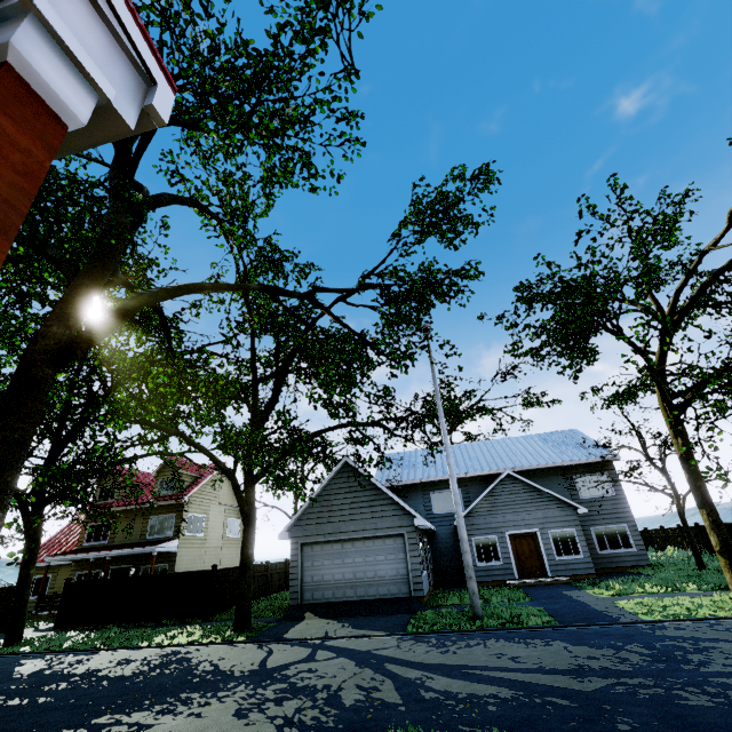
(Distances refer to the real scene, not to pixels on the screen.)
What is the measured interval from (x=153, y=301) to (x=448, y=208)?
10.4 m

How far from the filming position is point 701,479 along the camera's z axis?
1216 centimetres

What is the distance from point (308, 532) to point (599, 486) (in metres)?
17.9

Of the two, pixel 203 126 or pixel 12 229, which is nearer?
pixel 12 229

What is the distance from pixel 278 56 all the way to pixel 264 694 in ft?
44.6

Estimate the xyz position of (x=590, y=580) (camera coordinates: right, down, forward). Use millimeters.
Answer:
(10919, 10419, 17781)

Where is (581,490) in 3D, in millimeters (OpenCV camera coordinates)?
(13374, 7698, 22703)

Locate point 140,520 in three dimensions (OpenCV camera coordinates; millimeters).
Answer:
(-15516, 10645, 25141)

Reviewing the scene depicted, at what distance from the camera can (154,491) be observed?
84.8ft

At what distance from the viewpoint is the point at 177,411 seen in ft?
64.0

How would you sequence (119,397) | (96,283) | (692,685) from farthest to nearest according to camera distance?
(119,397) > (96,283) > (692,685)

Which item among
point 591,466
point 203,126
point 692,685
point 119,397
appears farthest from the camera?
point 591,466

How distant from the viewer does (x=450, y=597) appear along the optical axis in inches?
600

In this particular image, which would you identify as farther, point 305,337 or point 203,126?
point 305,337

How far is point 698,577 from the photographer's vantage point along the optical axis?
634 inches

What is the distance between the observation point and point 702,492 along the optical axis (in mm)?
12000

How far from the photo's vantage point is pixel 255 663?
941 cm

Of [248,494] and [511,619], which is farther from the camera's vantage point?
[248,494]

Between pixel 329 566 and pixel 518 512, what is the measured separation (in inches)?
423

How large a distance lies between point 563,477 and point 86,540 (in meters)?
32.4

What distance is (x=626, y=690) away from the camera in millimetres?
5945

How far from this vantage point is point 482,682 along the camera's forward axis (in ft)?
22.4

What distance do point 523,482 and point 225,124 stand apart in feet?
69.8
